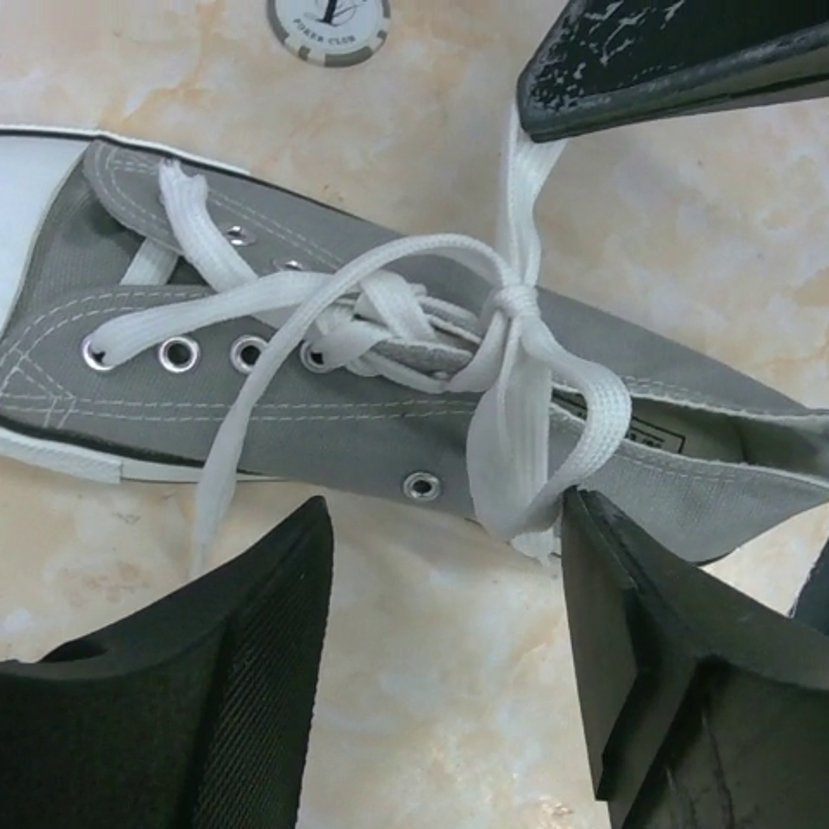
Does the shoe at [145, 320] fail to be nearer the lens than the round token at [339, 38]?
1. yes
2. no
2. no
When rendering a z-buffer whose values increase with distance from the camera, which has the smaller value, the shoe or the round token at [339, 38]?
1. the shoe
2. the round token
1. the shoe
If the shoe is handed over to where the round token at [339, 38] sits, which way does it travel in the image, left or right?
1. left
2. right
2. right
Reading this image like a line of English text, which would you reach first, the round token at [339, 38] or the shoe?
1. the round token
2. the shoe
2. the shoe
